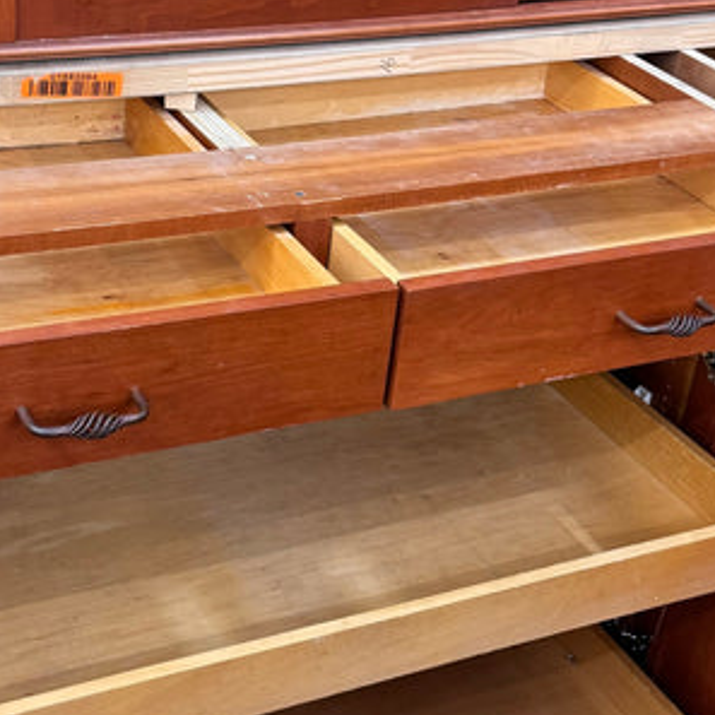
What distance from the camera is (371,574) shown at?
142 centimetres

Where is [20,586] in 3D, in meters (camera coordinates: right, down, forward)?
(-0.30, 0.20, 1.34)

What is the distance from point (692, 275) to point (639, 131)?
180 millimetres

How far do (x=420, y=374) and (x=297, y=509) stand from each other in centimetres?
36

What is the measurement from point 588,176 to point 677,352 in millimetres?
169

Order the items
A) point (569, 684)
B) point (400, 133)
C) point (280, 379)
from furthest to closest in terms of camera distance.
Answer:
point (569, 684)
point (400, 133)
point (280, 379)

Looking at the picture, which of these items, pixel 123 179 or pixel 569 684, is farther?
pixel 569 684

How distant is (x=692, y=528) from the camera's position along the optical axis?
1.52 meters

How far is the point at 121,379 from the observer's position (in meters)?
1.06

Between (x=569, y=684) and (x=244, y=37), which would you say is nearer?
(x=244, y=37)

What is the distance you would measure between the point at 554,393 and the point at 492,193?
528 millimetres

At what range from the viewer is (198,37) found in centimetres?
129

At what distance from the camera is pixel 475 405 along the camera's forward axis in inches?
67.2

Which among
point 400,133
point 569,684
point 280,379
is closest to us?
point 280,379

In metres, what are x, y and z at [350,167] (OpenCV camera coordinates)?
(-0.01, -0.16, 1.24)

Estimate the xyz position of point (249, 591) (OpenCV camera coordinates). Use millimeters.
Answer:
(-99, 212, 1369)

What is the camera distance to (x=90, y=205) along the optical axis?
1.13m

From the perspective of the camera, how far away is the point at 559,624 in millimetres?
1345

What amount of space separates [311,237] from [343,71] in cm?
24

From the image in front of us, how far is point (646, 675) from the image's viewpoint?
5.44ft

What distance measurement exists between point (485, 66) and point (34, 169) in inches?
19.6

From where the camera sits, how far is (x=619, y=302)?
1.25 meters
